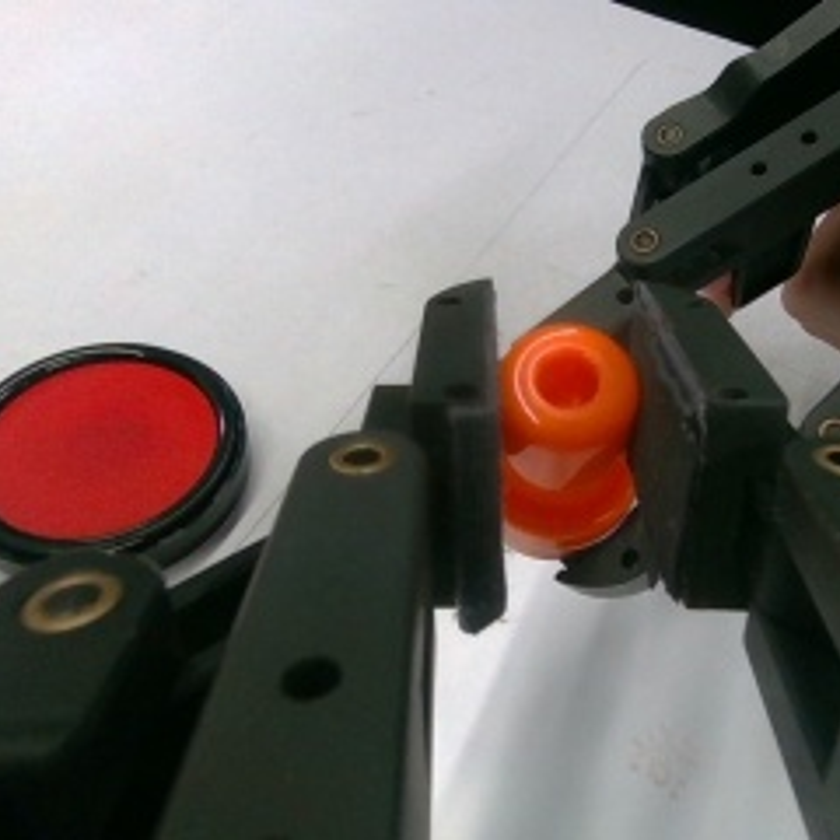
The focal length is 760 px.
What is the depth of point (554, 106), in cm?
35.1
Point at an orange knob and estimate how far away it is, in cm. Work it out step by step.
Location: (568, 383)
Endpoints: (570, 327), (570, 551)
Apparent size = 551 - 327 = 224 px
Real size ≈ 3.1 cm
Depth = focal length · real size / apparent size = 760 · 3.1 / 224 = 10.5 cm
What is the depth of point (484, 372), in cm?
8.2
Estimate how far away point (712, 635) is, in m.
0.194
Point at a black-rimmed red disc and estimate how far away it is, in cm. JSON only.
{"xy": [96, 463], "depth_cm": 18.4}
